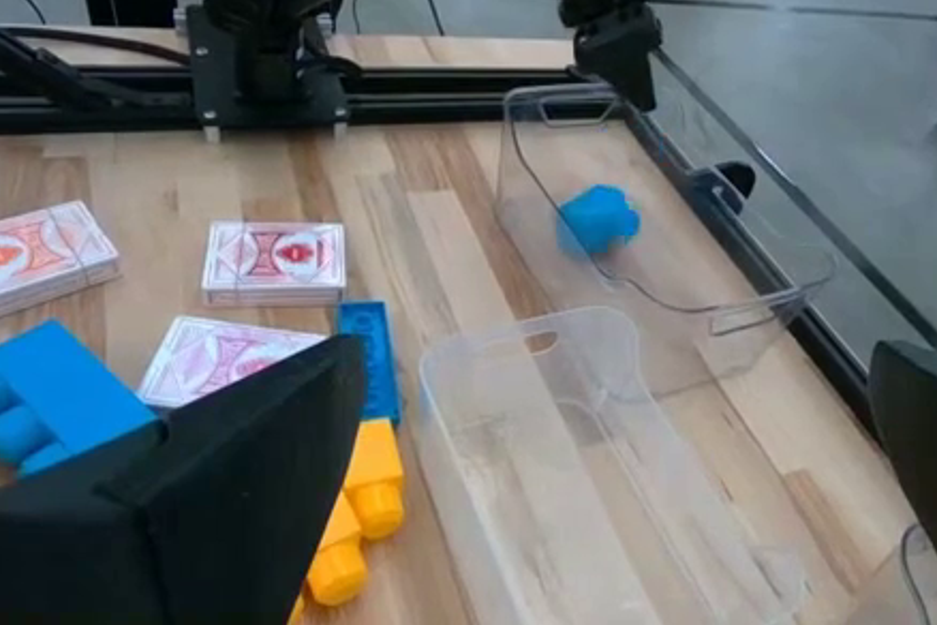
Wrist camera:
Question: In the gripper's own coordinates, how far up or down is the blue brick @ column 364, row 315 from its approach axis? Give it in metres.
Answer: The gripper's vertical error to the blue brick @ column 364, row 315, expressed in its own frame, is 0.154 meters down.

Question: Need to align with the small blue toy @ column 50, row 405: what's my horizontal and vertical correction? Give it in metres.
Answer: I'd say 0.272 meters to the left and 0.147 meters down.

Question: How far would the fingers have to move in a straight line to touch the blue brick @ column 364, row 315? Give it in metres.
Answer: Distance is 0.390 meters.

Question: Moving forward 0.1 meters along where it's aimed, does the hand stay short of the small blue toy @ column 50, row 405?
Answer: Yes.

